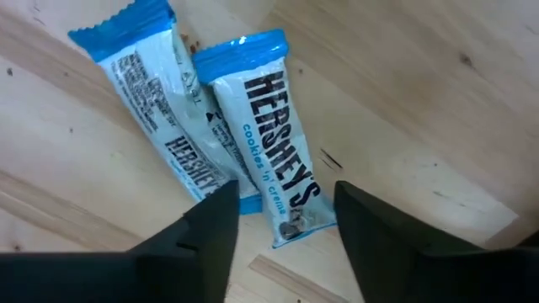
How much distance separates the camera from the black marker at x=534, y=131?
I'd need a view that shows the black marker, and this one doesn't.
